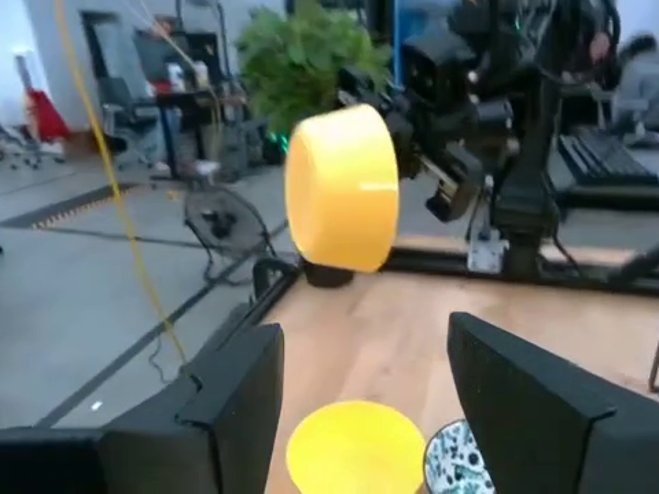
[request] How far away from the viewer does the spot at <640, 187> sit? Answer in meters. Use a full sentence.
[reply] The camera is separated from the spot at <640, 187> by 0.95 m.
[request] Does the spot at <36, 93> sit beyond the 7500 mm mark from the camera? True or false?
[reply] False.
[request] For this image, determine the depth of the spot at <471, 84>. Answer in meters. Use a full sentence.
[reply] Looking through the camera, the spot at <471, 84> is about 0.37 m away.
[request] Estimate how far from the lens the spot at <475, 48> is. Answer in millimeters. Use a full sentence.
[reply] From the lens, the spot at <475, 48> is about 388 mm away.
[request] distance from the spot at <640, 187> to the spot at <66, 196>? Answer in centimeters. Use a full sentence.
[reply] The straight-line distance between the spot at <640, 187> and the spot at <66, 196> is 456 cm.
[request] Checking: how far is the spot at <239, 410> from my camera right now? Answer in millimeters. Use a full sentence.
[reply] Looking through the camera, the spot at <239, 410> is about 70 mm away.
